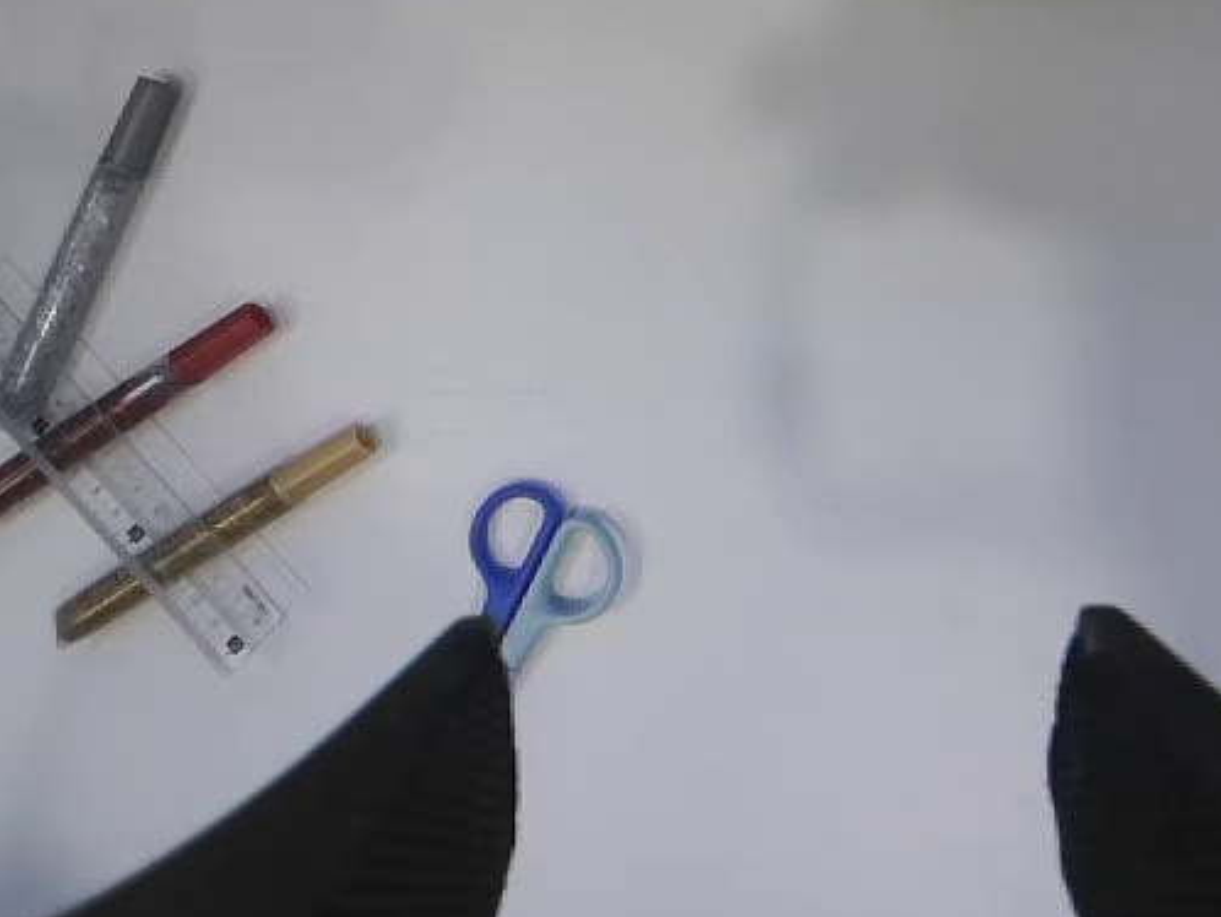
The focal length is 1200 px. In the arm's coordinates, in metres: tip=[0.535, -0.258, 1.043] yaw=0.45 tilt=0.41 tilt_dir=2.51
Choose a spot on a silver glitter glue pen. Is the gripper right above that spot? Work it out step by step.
Silver glitter glue pen: pixel (42, 346)
Where the gripper would land: (922, 419)
Gap right in the picture ~ -0.297 m
Gap up in the picture ~ 0.021 m
Picture right, in the arm's axes = (cos(yaw), sin(yaw)) = (cos(0.45), sin(0.45)) = (0.900, 0.435)
Picture up, in the arm's axes = (-sin(yaw), cos(yaw)) = (-0.435, 0.900)
Move = gap right * picture right + gap up * picture up = -0.297 * (0.900, 0.435) + 0.021 * (-0.435, 0.900) = (-0.276, -0.110) m
Target = tip + move = (0.535, -0.258) + (-0.276, -0.110) = (0.259, -0.368) m
Length of the move = sqrt((-0.276)**2 + (-0.110)**2) = 0.297 m
Lined up (within 0.02 m)? 0.297 >= 0.02, so no
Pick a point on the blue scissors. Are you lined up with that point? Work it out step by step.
Blue scissors: pixel (528, 604)
Where the gripper would land: (922, 419)
Gap right in the picture ~ -0.124 m
Gap up in the picture ~ -0.060 m
Picture right, in the arm's axes = (cos(yaw), sin(yaw)) = (cos(0.45), sin(0.45)) = (0.900, 0.435)
Picture up, in the arm's axes = (-sin(yaw), cos(yaw)) = (-0.435, 0.900)
Move = gap right * picture right + gap up * picture up = -0.124 * (0.900, 0.435) + (-0.060) * (-0.435, 0.900) = (-0.086, -0.108) m
Target = tip + move = (0.535, -0.258) + (-0.086, -0.108) = (0.449, -0.366) m
Length of the move = sqrt((-0.086)**2 + (-0.108)**2) = 0.138 m
Lined up (within 0.02 m)? 0.138 >= 0.02, so no
